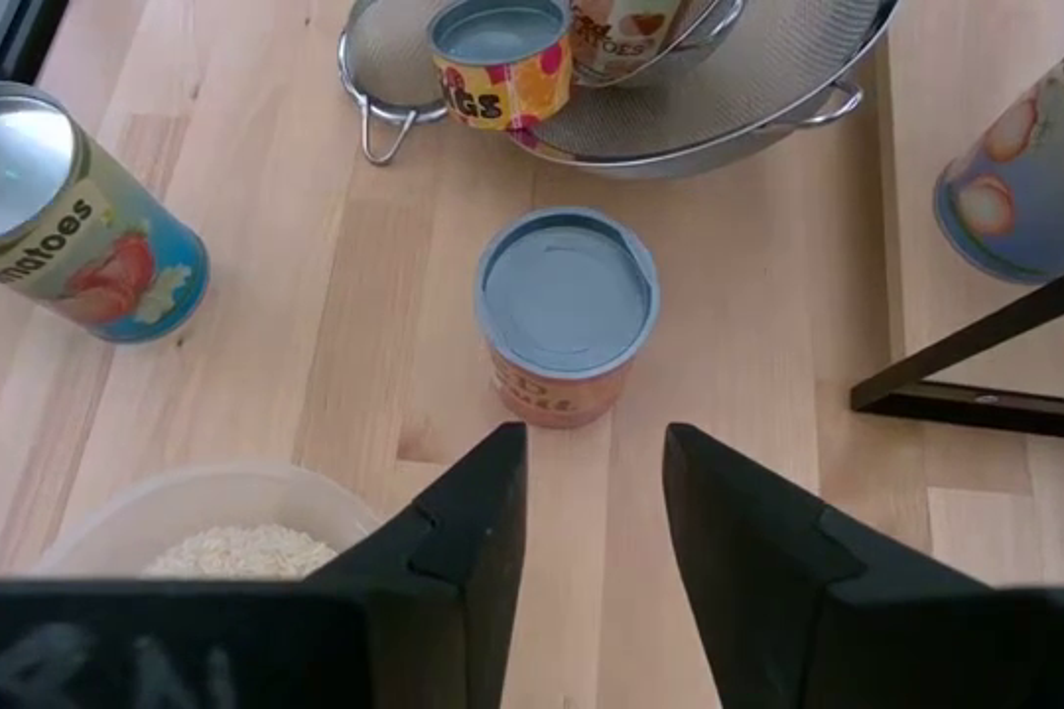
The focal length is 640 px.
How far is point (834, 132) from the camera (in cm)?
34.0
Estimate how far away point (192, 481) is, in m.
0.243
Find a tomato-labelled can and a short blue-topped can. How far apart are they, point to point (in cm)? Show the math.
Tomato-labelled can: at (46, 213), depth ≈ 21.7 cm
Short blue-topped can: at (564, 316), depth ≈ 22.1 cm
Gap across the image ≈ 18.1 cm
Depth gap = 22.1 - 21.7 = 0.4 cm
Distance = √(gap across the image² + depth gap²) = √(18.1² + 0.4²) = 18.1 cm
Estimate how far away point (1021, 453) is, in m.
0.286
